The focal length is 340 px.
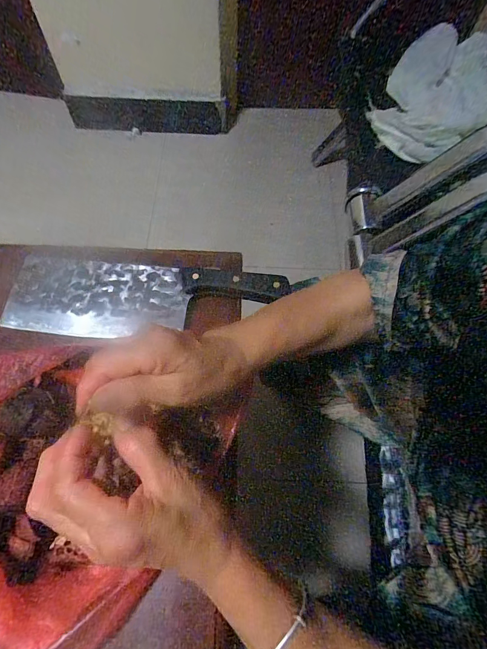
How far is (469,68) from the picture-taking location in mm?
797

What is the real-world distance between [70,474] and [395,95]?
92.8 cm

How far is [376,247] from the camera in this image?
0.589 metres

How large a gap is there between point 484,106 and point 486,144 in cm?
34.1

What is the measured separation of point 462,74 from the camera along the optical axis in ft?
2.610

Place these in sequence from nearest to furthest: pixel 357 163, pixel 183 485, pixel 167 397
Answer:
1. pixel 183 485
2. pixel 167 397
3. pixel 357 163

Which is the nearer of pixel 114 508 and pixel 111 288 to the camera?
pixel 114 508

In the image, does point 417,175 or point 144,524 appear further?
point 417,175

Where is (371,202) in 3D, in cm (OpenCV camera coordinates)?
(23.7, -22.5, 65.9)

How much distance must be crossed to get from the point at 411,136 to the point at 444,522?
2.224ft

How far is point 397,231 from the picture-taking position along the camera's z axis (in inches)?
22.80

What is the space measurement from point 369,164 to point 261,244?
0.443 meters

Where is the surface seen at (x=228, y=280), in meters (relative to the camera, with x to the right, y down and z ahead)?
(-0.017, -0.047, 0.372)

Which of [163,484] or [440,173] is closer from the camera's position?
[163,484]

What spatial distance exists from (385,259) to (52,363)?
32.6cm

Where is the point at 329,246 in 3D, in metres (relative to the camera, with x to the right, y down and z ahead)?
(0.265, -0.240, 1.090)

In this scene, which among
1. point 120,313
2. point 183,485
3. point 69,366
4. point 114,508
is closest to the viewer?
point 114,508

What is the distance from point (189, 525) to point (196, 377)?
9.0 centimetres

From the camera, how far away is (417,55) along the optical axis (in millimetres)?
848

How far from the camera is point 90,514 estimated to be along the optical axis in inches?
6.94

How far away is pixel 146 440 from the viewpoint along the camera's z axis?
0.214m

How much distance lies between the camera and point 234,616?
21.2 centimetres

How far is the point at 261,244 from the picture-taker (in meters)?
1.121
